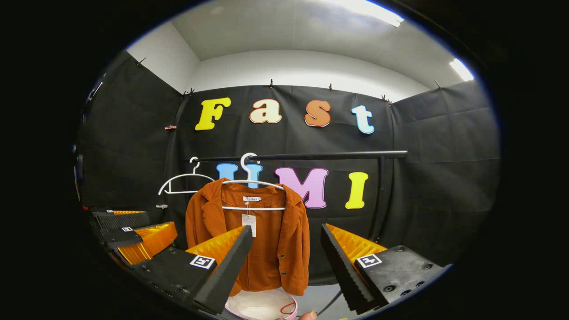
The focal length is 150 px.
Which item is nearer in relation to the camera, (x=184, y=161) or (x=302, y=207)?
(x=302, y=207)

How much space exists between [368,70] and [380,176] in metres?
2.323

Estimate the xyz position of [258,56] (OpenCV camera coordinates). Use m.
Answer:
(-0.338, -1.525, 1.377)

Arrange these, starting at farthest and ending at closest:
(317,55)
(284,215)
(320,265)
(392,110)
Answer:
(317,55) > (392,110) > (320,265) > (284,215)

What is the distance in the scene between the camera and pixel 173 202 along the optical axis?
820mm

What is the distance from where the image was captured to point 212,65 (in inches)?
44.78

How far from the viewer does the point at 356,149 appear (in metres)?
0.989

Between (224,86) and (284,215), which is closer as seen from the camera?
(284,215)

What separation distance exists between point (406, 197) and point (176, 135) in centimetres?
187.0

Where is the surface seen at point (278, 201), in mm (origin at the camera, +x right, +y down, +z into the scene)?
(-21, 159, 465)

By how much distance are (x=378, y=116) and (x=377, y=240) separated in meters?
1.219

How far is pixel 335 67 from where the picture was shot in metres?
1.468

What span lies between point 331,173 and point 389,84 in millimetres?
1983

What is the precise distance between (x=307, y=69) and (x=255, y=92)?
0.844 metres

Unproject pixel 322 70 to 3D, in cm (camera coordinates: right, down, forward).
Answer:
(46.4, -126.2, 142.0)

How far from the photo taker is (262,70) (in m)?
1.284

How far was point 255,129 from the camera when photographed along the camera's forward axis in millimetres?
995

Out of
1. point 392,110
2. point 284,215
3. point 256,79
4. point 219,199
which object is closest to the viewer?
point 219,199

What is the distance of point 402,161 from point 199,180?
1.549m

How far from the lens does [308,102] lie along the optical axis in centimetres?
106.7

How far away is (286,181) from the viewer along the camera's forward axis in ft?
3.009

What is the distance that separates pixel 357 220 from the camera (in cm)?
87.5

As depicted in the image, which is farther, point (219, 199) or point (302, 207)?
point (302, 207)
